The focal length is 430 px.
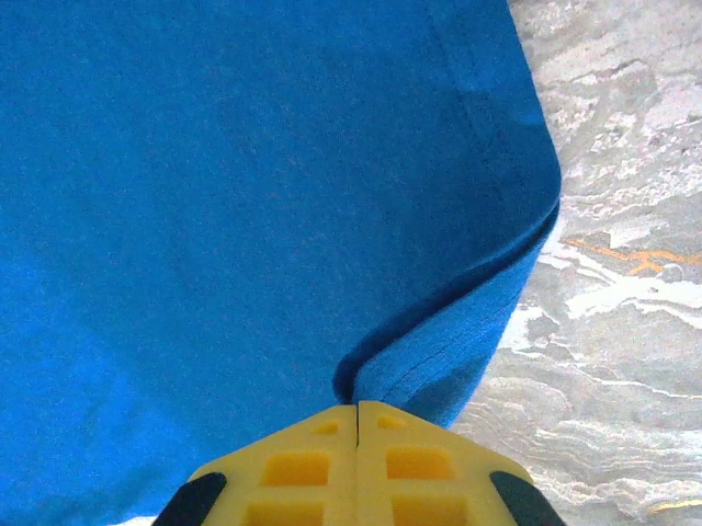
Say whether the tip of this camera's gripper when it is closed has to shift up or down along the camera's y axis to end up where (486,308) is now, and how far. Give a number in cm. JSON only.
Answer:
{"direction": "up", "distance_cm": 2.1}

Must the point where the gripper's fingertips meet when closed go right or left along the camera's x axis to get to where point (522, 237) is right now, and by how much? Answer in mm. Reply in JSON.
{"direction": "right", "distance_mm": 49}

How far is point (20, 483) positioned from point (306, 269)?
9.53 inches

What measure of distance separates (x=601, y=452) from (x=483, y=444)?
4.1 centimetres

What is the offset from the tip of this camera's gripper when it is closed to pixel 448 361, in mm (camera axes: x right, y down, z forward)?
(30, -3, 48)

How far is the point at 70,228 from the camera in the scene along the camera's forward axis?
0.173 m

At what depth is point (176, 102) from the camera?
14.1 centimetres

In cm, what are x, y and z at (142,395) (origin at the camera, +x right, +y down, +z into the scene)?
(-9.9, 6.2, 20.0)

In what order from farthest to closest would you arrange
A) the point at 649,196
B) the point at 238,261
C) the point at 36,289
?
the point at 36,289 > the point at 238,261 > the point at 649,196

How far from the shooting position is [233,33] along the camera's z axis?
12.8 centimetres

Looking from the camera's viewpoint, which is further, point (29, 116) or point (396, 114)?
point (29, 116)

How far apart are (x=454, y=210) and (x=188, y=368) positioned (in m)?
0.132

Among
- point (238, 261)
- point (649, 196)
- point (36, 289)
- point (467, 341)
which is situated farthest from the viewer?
point (36, 289)

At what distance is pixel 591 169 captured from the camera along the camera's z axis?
0.118 metres

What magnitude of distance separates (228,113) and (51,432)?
205mm

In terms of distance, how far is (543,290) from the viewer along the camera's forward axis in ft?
0.439

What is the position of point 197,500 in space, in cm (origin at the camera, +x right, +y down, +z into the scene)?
(-2.1, 3.2, 5.8)

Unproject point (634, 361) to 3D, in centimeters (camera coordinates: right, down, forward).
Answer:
(9.0, 3.1, 13.5)

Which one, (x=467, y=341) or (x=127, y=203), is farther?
(x=127, y=203)

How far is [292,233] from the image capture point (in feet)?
0.490

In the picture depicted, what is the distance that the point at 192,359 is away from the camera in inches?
7.23

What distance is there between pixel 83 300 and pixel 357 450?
166 mm

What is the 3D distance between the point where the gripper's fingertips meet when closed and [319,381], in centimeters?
7.9

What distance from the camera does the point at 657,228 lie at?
119 millimetres

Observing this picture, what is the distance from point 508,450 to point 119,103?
18.8cm

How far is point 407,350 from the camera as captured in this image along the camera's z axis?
0.141 meters

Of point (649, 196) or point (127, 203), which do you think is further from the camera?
point (127, 203)
